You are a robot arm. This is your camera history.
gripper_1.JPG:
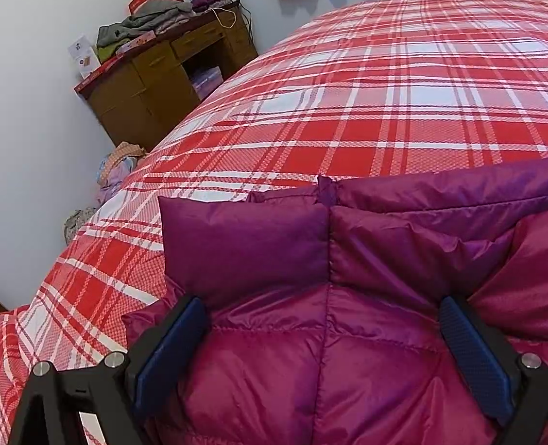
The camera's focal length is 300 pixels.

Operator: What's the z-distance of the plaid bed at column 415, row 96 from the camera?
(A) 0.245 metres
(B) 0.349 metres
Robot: A
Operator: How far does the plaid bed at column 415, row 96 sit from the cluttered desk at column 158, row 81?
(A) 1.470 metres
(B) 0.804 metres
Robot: A
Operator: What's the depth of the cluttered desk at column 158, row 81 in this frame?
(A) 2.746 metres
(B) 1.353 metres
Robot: B
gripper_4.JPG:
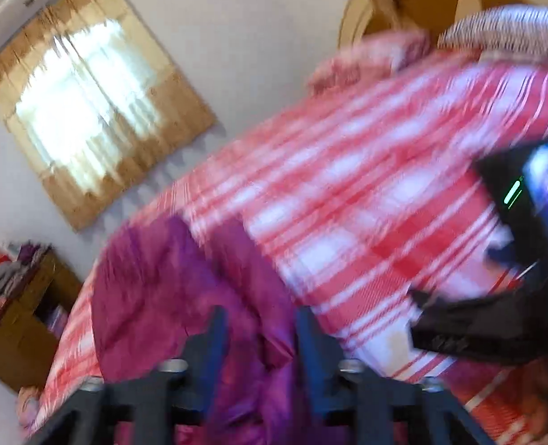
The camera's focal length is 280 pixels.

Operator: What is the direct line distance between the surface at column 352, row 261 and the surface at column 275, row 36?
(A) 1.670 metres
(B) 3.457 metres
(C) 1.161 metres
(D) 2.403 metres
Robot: D
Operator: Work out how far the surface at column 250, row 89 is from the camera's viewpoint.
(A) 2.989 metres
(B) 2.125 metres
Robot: B
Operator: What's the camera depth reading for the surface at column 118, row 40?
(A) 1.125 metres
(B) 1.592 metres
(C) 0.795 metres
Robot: B
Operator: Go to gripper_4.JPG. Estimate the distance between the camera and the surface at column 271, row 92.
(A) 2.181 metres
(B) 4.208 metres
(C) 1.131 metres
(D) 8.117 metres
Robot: A
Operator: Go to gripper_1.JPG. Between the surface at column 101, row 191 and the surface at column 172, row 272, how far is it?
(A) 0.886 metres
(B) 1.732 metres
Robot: B
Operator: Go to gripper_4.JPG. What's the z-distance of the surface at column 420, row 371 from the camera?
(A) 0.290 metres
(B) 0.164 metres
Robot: B
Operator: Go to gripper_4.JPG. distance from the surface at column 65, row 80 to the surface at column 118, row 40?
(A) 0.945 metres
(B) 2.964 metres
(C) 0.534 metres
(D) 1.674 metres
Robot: C
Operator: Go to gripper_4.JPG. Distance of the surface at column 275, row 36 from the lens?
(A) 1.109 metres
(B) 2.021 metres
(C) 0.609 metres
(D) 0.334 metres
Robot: B
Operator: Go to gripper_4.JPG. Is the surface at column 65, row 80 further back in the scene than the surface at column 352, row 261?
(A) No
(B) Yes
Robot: B
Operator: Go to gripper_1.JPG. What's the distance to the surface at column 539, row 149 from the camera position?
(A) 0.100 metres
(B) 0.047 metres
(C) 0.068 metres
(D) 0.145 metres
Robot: D
